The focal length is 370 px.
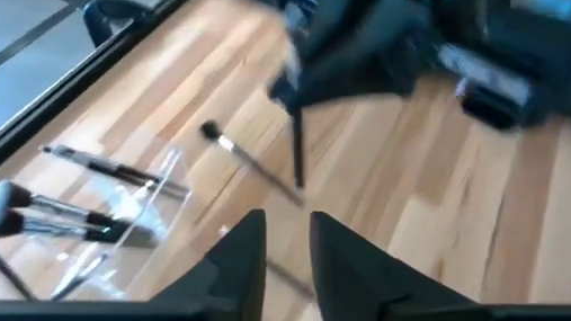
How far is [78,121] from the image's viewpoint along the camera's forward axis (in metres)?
0.421

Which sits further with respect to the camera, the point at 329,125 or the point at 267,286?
the point at 329,125

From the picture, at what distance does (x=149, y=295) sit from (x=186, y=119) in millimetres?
205

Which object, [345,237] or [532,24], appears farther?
[532,24]

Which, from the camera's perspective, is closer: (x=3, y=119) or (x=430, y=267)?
(x=430, y=267)

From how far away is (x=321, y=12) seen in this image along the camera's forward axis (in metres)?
0.201

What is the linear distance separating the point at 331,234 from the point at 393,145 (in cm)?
36.9

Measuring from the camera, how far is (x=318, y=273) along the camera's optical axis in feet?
0.311

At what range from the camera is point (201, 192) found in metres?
0.385

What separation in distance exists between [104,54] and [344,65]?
1.310 ft

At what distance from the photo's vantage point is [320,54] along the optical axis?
19.1 centimetres

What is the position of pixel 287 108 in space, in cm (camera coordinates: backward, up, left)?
(-18.6, 2.6, -0.1)

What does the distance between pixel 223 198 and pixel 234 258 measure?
1.039 feet

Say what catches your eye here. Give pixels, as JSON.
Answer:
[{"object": "brush", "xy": [299, 154]}, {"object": "clear holder", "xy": [128, 211]}]

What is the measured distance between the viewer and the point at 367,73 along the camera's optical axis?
19.6cm

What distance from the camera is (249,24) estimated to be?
538mm

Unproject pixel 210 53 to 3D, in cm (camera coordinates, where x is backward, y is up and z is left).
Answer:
(-49.9, 14.7, 10.4)

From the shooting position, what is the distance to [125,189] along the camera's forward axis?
378mm
